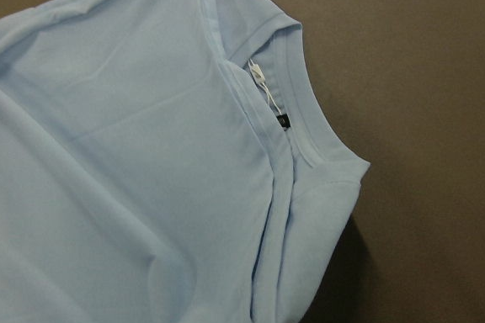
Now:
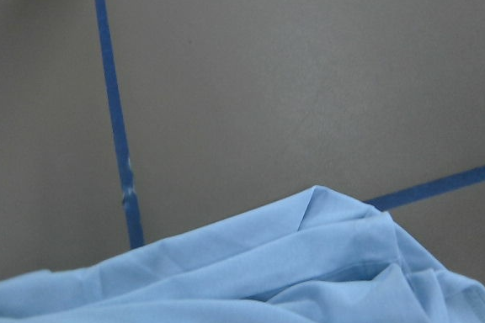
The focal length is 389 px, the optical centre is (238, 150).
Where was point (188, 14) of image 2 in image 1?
out of view
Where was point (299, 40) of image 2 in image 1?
out of view
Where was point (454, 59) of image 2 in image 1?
out of view
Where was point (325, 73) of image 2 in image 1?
out of view
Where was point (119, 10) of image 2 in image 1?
out of view
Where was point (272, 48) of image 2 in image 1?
out of view
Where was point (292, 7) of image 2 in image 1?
out of view
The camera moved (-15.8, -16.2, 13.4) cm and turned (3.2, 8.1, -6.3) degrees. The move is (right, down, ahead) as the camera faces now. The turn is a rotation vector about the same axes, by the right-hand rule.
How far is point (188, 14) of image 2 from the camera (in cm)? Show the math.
Same point in image 1: out of view, so can't triangulate
Estimated depth ≈ 35.9 cm
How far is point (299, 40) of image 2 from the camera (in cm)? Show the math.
Same point in image 1: out of view, so can't triangulate
Estimated depth ≈ 32.9 cm
